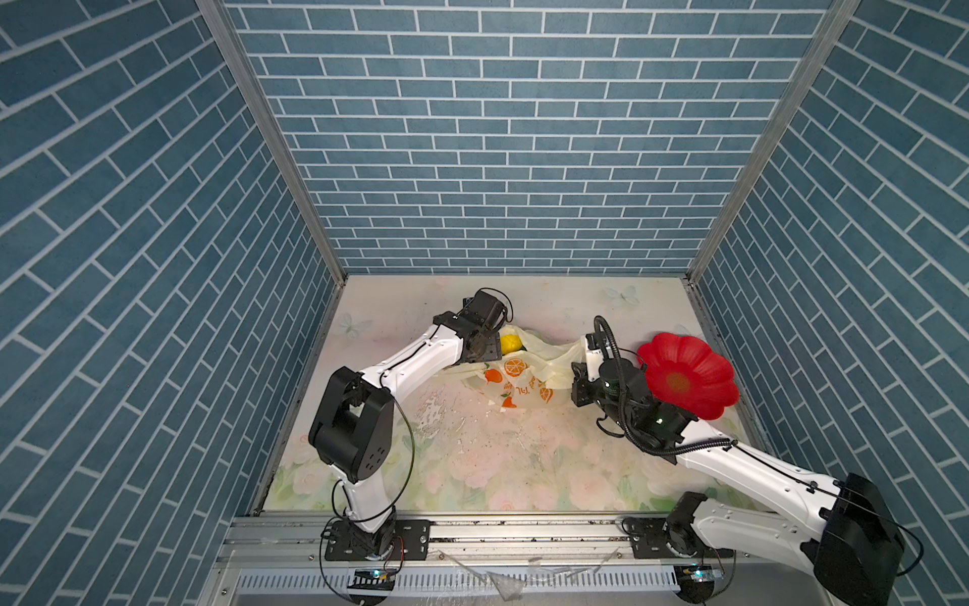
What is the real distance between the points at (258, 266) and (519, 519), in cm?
81.2
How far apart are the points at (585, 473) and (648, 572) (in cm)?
20.7
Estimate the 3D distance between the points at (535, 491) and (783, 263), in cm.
78.1
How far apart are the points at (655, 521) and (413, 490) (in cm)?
51.8
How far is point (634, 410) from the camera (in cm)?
59.5
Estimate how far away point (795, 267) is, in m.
0.850
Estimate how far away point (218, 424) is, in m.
0.731
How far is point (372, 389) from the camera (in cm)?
49.4
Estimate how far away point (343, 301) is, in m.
1.174
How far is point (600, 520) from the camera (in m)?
0.787
